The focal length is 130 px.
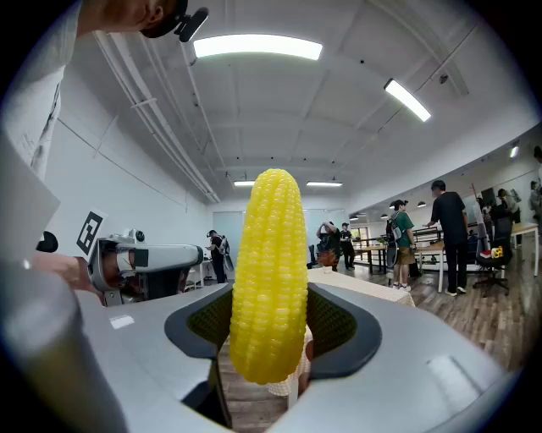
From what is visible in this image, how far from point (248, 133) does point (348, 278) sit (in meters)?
3.341

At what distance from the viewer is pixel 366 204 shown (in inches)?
154.08

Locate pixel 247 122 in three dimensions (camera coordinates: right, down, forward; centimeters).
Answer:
(-50.4, -210.8, 238.2)

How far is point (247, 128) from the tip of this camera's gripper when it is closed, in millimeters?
3283

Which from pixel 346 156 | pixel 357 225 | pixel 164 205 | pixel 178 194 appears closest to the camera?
pixel 164 205

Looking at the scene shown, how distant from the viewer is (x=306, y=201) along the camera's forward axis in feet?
15.528

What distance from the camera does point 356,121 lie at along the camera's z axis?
7.382 feet

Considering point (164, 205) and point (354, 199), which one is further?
point (354, 199)

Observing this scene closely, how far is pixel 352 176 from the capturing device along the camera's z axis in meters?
4.456

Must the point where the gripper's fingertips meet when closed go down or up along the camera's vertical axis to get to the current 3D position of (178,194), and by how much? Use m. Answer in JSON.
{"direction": "up", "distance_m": 0.626}

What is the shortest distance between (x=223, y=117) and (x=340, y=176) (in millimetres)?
4487

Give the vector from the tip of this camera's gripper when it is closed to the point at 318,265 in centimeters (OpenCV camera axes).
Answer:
(147.0, 142.6, 358.2)

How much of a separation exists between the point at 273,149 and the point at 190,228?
3116mm

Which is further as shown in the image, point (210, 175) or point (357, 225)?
point (357, 225)

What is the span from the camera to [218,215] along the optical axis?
13.992 ft

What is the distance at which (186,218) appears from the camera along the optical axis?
2.899m

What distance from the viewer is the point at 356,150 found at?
3295mm

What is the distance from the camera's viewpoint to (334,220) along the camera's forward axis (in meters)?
4.688

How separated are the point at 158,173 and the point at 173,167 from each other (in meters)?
0.564

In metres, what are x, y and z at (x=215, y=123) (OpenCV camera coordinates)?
(-1.200, -2.059, 2.275)

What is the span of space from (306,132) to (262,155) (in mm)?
1389

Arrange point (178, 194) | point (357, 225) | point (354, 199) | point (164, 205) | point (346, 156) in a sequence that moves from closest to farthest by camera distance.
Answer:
point (164, 205) < point (178, 194) < point (346, 156) < point (354, 199) < point (357, 225)

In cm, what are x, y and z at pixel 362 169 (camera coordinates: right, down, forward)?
(334.6, -177.8, 388.4)

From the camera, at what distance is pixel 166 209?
84.82 inches

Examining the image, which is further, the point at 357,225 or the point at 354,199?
the point at 357,225

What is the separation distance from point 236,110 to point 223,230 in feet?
11.394

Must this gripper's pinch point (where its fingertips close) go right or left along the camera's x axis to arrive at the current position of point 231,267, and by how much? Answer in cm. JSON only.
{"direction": "left", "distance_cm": 99.2}
